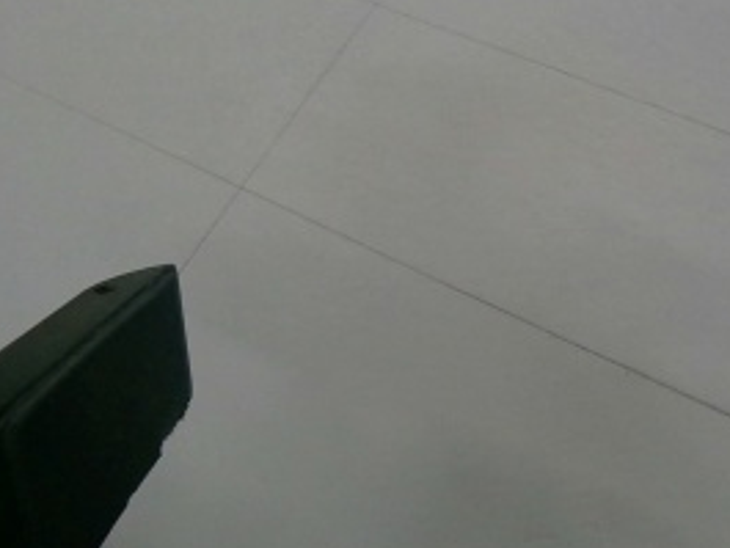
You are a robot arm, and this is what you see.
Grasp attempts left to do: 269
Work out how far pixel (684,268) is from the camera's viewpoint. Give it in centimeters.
17.7
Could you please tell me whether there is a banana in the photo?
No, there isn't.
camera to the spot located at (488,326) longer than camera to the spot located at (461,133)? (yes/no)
no
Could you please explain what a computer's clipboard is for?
A clipboard temporarily holds copied or cut data so that it can be pasted elsewhere.
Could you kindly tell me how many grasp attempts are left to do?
There are 269 grasp attempts left to do.
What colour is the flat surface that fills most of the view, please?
The flat surface is grey.
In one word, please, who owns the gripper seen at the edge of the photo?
Unknown
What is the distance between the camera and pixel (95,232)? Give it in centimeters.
20.7
